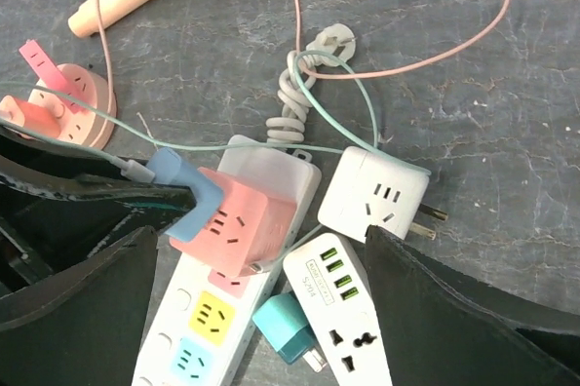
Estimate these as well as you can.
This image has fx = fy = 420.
Q: The white power strip located at x=325, y=271 stays where it is. Does the short power strip located at x=198, y=337 need to move up or down in the image to get there?
A: up
Q: Which direction should the gripper move sideways to give the short power strip located at x=198, y=337 a wide berth?
A: right
Q: Is it true that advancing the gripper 2 inches would make its fingertips undershoot the teal plug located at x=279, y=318? True or false?
A: false
Q: In this photo, is the teal plug on the right or the left side of the gripper?
A: right
